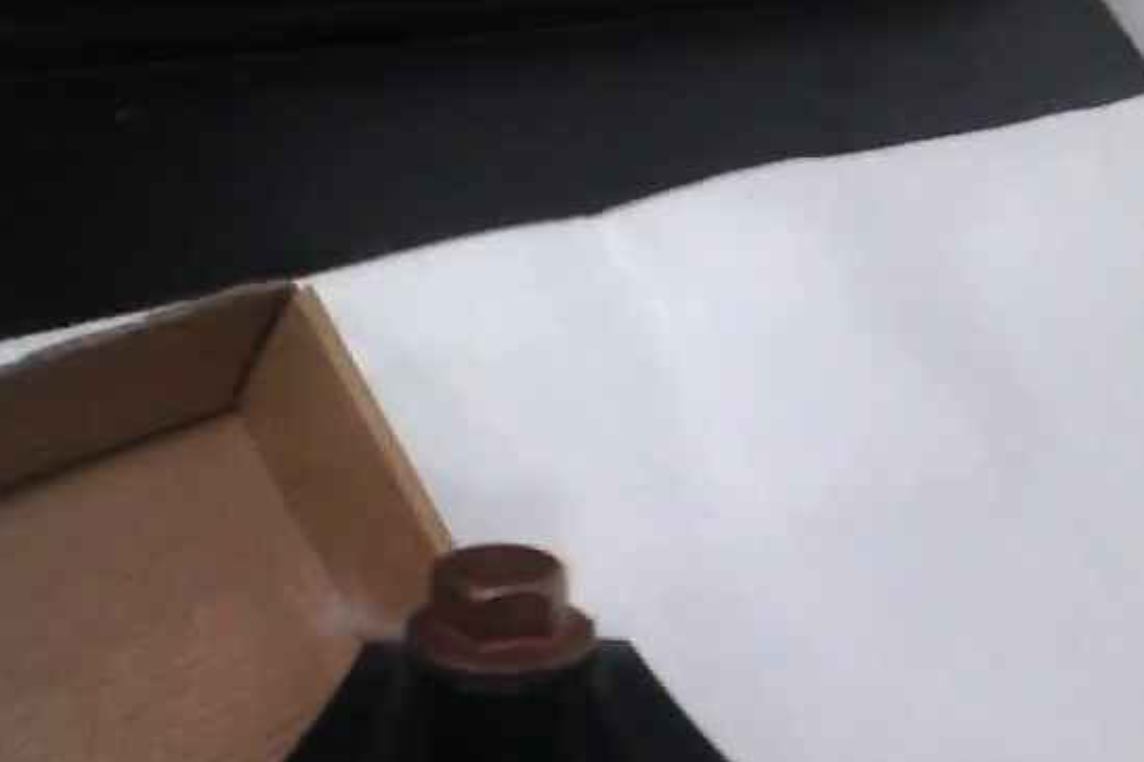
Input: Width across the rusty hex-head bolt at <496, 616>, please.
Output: 1.5 centimetres.
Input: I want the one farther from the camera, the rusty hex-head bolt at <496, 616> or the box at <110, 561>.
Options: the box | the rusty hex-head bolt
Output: the box
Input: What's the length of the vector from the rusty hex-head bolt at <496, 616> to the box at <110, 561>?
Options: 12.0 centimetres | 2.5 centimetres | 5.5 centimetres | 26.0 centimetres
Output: 12.0 centimetres
